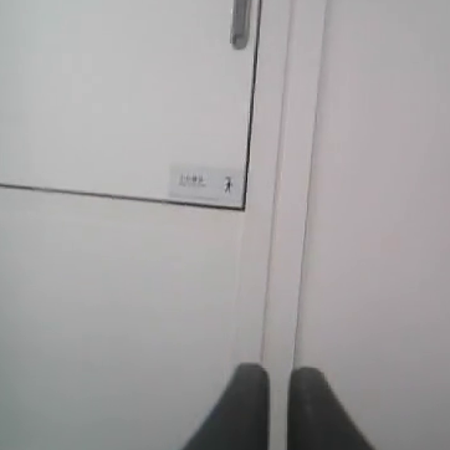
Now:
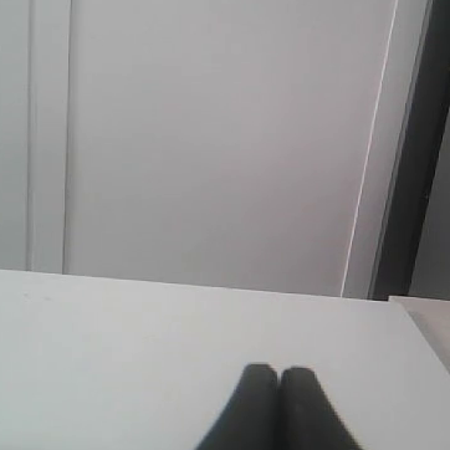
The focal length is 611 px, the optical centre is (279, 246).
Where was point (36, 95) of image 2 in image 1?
[279, 338]
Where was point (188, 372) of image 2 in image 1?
out of view
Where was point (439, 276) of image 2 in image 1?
out of view
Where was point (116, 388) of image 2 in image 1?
out of view
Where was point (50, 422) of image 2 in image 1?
out of view
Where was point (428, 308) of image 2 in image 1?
out of view
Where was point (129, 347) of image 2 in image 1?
out of view
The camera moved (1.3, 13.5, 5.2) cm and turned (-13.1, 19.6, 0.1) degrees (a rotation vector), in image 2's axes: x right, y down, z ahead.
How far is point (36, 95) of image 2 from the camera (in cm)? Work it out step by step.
Match in image 1: (279, 338)
Lens distortion: small
With the camera's turn undone = (279, 338) rotated by (13.1, -19.6, -0.1) degrees = (61, 198)
Shift in y = 198 - 95 = 103 px
Pixels from centre = 198 - 246 = -48 px
Depth = (focal length * move down - pixels from centre * move ahead) / shift = (611 * 13.5 - (-48) * 5.2) / 103 = (8248.5 - (-249.6)) / 103 = 8498.1 / 103 = 82.5 cm
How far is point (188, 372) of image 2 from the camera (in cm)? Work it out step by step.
Match in image 1: out of view, so can't triangulate
Depth ~ 52.7 cm
